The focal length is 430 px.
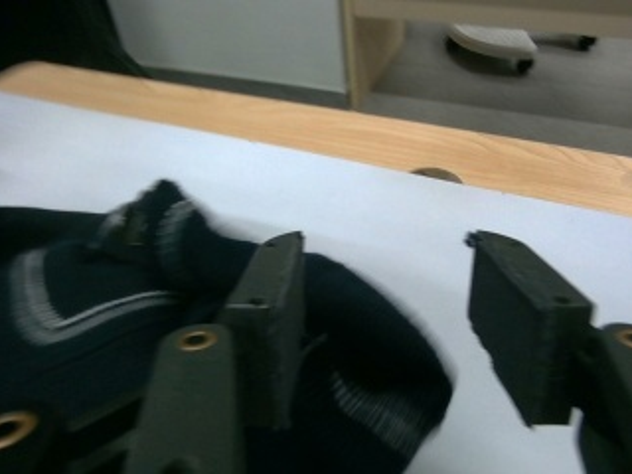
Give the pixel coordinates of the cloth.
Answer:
(131,326)

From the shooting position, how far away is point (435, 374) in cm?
12.5

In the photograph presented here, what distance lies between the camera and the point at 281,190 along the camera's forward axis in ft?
1.02

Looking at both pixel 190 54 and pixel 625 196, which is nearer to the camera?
pixel 625 196

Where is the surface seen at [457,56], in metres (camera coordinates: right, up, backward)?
(0.588, 0.752, -1.735)

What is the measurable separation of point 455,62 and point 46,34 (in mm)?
1409

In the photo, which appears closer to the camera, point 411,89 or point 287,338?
point 287,338

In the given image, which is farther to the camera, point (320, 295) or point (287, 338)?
point (320, 295)

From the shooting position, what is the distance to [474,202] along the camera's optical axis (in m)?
0.28

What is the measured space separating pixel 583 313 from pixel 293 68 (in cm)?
157.6

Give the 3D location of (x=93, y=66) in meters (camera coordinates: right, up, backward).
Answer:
(-0.703, 0.544, -1.418)

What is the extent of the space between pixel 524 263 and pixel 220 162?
0.959 ft

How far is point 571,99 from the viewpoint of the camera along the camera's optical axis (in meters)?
1.43

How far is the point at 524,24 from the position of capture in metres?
1.13

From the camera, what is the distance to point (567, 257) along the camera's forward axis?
0.783 ft

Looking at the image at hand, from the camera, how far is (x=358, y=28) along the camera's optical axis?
138.3 centimetres

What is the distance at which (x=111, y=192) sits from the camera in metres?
0.33

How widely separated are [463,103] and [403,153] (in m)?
1.28
